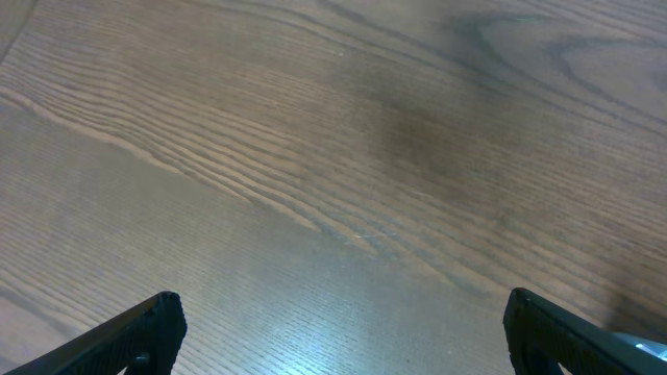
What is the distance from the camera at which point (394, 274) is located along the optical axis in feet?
1.03

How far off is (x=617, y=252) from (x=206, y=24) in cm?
47.9

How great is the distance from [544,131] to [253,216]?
29.5 centimetres

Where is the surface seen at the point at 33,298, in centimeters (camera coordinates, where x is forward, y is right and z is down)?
(35.5, -32.1, 11.7)

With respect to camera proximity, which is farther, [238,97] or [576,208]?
[238,97]

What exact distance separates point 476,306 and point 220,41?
386 mm

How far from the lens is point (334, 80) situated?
0.36m

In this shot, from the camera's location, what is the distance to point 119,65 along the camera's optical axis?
39.7 centimetres

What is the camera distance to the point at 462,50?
346mm

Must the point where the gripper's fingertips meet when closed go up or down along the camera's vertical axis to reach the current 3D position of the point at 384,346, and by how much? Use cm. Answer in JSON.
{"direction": "down", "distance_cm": 10.9}

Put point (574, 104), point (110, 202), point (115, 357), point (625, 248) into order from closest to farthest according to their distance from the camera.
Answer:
point (115, 357)
point (625, 248)
point (574, 104)
point (110, 202)

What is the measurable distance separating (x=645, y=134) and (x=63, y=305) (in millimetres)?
598

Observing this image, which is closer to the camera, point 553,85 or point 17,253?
point 553,85

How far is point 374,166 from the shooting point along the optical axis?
0.34 meters

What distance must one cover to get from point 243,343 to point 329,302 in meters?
0.09

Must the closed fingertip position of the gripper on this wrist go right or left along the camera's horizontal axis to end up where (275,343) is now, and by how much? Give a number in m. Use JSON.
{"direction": "left", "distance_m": 0.056}

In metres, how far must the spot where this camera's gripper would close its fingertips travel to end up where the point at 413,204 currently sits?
0.24

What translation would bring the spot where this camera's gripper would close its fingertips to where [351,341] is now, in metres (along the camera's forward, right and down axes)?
(0.213, 0.015, 0.106)

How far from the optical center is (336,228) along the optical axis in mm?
329

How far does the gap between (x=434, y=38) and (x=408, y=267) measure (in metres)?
0.24

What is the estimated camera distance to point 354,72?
1.171 ft

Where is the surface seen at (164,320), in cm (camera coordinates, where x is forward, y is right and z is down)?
(9.1, -4.6, 3.6)

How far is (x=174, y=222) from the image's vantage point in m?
0.35

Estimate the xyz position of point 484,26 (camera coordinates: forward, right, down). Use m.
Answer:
(0.349, 0.154, -0.168)

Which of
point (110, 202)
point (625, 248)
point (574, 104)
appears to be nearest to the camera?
point (625, 248)

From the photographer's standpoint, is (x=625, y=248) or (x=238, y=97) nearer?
(x=625, y=248)

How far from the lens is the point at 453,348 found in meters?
0.30
